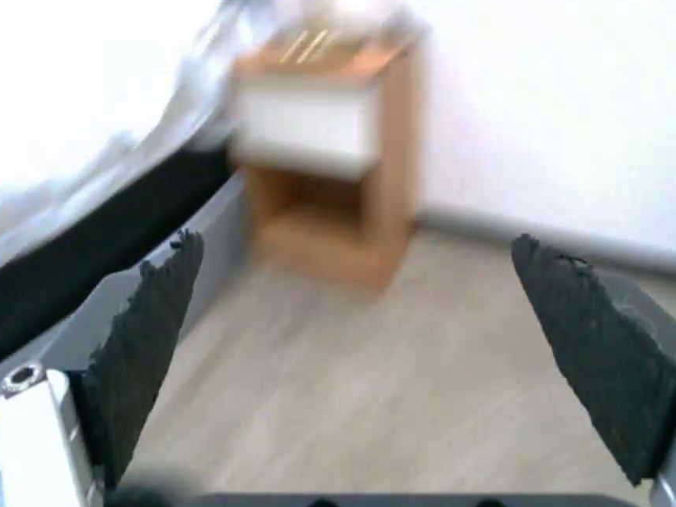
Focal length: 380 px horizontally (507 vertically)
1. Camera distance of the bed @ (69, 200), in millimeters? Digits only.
689
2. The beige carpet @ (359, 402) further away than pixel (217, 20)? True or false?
false
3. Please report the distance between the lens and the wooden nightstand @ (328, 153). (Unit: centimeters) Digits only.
87.9
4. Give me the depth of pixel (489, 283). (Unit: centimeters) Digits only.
104.8
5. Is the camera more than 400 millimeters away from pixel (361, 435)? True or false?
true
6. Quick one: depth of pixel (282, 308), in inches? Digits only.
39.7
